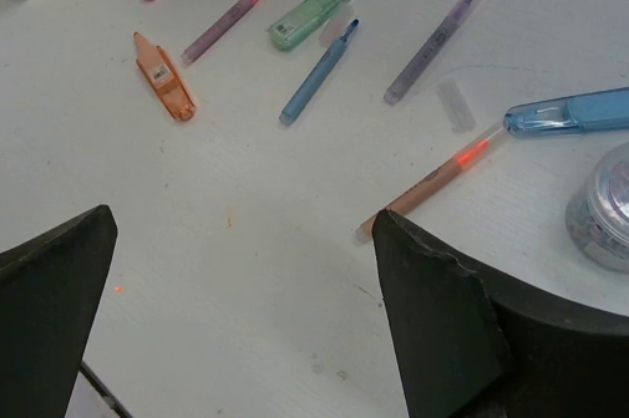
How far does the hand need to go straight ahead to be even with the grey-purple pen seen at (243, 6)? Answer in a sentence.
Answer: Ignoring sideways offset, the grey-purple pen seen at (243, 6) is ahead of the fingertips along the gripper's pointing direction by 30.1 centimetres.
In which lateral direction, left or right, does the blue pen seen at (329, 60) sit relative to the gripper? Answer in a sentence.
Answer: In this image, the blue pen seen at (329, 60) sits on the gripper's right.
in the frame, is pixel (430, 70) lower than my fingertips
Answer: No.
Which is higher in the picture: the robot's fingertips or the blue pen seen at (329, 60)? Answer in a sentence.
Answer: In the picture, the blue pen seen at (329, 60) appears higher than the robot's fingertips.
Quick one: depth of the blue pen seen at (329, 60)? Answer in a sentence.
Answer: The depth of the blue pen seen at (329, 60) is 38.3 centimetres.
